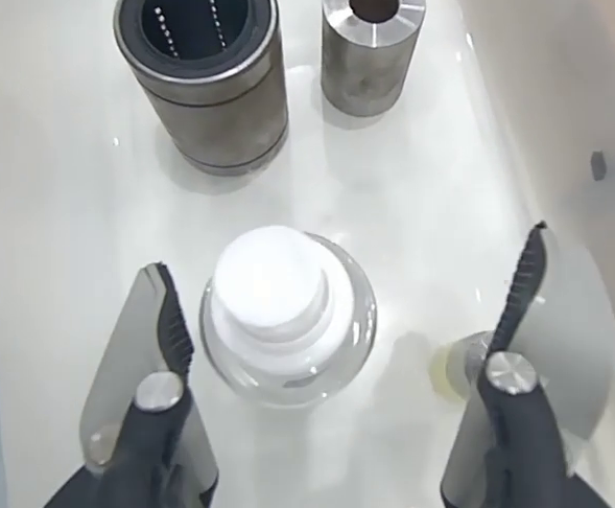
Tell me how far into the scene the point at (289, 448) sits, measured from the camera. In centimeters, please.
The camera is 19.1 centimeters from the point at (289, 448).
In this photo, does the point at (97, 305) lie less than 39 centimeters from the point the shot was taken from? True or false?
True.
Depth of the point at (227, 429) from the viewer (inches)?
7.6 inches, roughly.
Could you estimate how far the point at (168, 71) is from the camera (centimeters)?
Estimated at 15.0 centimeters.
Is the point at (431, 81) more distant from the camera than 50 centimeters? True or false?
False.
